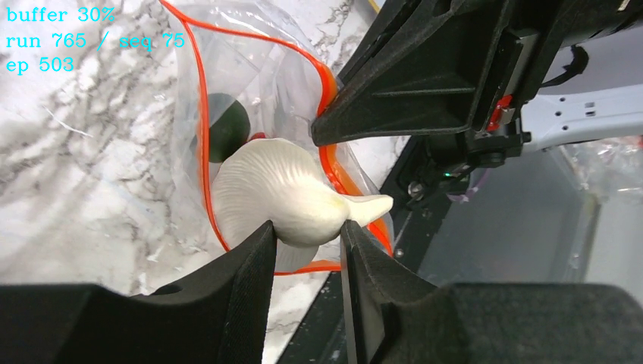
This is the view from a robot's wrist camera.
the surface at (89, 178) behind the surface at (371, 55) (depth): 5.6 in
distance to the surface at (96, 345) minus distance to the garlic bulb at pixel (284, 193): -3.9 in
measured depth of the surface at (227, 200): 5.8 in
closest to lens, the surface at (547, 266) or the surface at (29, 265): The surface at (29, 265)
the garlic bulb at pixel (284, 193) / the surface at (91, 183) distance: 9.9 in
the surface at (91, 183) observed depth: 11.6 in
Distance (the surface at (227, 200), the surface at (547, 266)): 29.5 in
